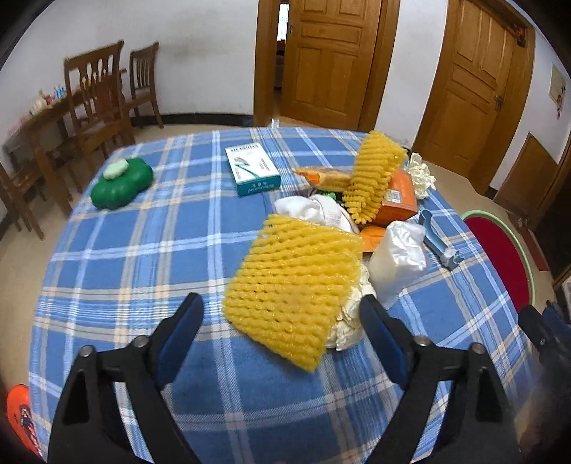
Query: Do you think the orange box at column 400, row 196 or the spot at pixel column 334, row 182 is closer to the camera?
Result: the orange box at column 400, row 196
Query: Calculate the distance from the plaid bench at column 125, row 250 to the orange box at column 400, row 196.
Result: 26.9 cm
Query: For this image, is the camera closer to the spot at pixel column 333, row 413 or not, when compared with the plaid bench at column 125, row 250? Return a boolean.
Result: true
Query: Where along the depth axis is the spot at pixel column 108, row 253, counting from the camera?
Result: 17.3 cm
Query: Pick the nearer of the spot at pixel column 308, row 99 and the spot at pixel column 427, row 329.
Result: the spot at pixel column 427, row 329
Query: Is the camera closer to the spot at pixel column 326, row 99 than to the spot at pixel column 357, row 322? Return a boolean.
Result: false
